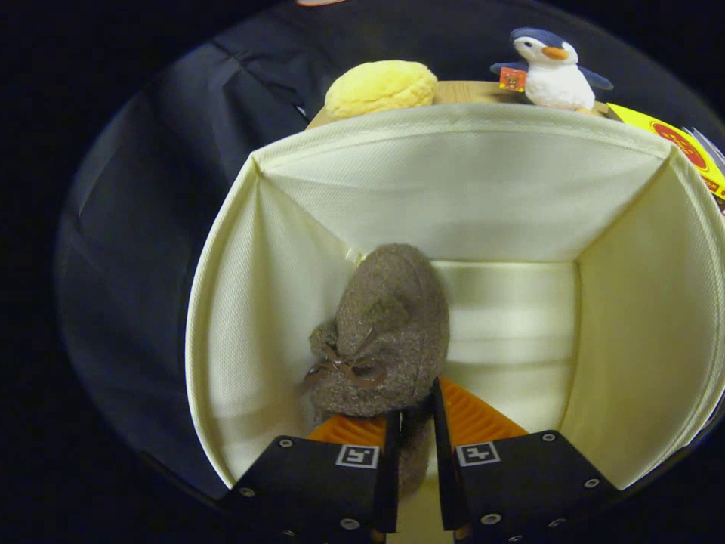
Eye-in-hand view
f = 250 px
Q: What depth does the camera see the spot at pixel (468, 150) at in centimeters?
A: 8.4
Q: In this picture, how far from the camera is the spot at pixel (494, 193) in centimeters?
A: 10.5
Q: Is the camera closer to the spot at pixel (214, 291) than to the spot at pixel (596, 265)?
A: yes
